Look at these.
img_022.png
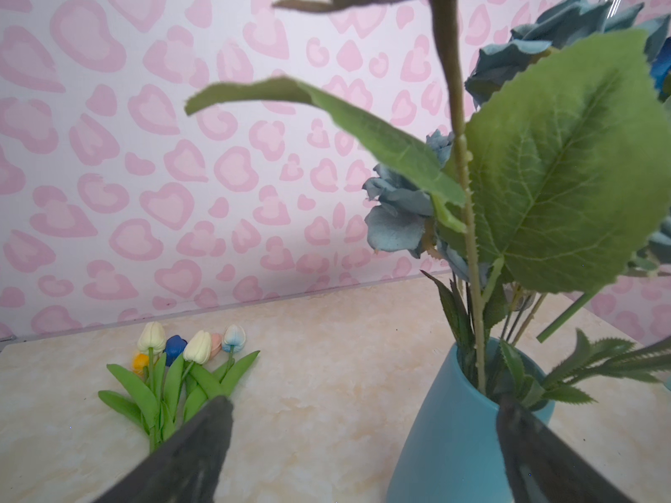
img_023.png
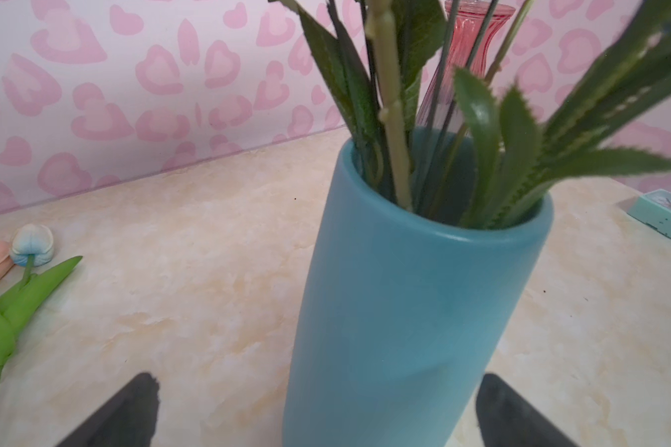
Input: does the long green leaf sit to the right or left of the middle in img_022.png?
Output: Left.
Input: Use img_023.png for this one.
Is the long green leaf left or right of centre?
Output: Right.
